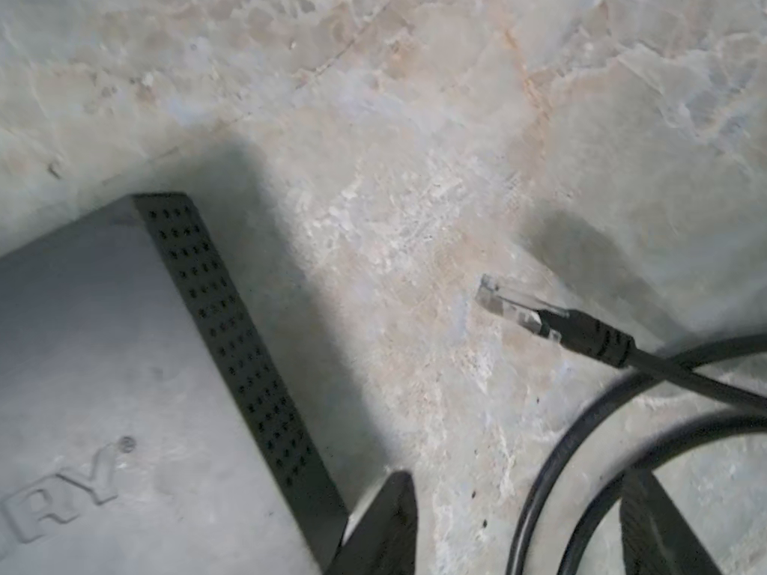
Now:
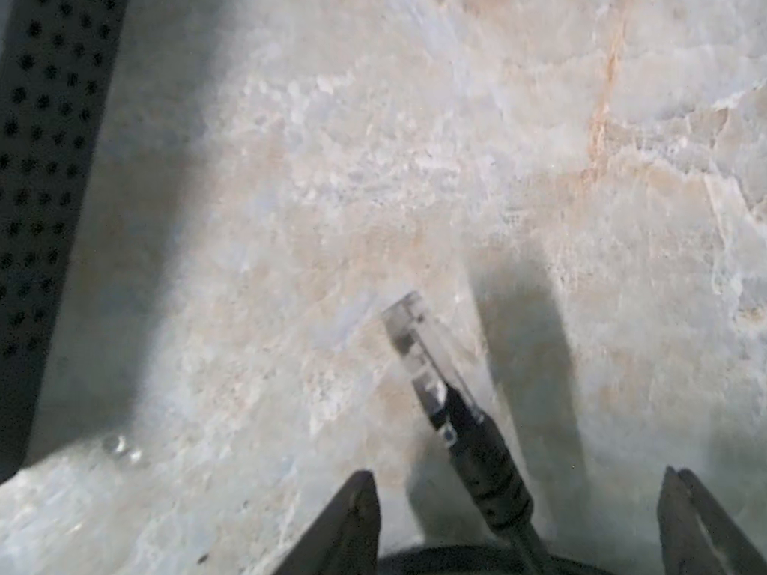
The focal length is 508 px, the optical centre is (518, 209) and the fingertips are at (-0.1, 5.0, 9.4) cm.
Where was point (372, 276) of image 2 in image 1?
[455, 281]
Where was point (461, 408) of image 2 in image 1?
[552, 316]
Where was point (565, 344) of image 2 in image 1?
[597, 233]
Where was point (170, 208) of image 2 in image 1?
[320, 329]
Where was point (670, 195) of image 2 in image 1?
[603, 88]
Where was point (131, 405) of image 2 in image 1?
[378, 445]
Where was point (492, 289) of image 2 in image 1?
[530, 235]
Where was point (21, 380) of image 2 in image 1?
[316, 471]
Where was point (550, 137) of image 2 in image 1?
[502, 115]
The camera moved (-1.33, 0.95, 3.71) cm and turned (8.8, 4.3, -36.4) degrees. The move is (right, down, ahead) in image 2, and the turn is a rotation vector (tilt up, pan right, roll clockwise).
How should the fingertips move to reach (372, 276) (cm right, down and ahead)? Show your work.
Match in image 1: (455, 281)
Lens distortion: small
Without the rotation = (455, 281) rotated by (-8.8, -4.3, 36.4) degrees = (360, 293)
Shift in y = 293 - 276 = 17 px
Pixels from centre = 293 - 209 = 84 px
Depth = (focal length * move down - pixels from centre * move ahead) / shift = (508 * 0.95 - 84 * 3.71) / 17 = (482.6 - 311.64) / 17 = 170.96 / 17 = 10.1 cm
Right of the camera = (x - centre x) * depth / focal length = (372 - 518) * 10.1 / 508 = -2.9 cm
Down from the camera = (y - centre y) * depth / focal length = (276 - 209) * 10.1 / 508 = 1.3 cm
From the fingertips = (right, down, depth) - fingertips = (-2.9, 1.3, 10.1) - (-0.1, 5.0, 9.4) = (-2.8, -3.7, 0.7) cm
Between the fingers? no
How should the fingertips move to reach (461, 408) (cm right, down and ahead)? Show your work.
Match in image 1: (552, 316)
Lens distortion: small, but non-square pixels can throw off triangulation
Depth by eye ~ 9.0 cm
Right of the camera ~ -1.0 cm
Down from the camera ~ 3.3 cm
From the fingertips = (right, down, depth) - fingertips = (-1.0, 3.3, 9.0) - (-0.1, 5.0, 9.4) = (-0.9, -1.7, -0.4) cm
Between the fingers? maybe
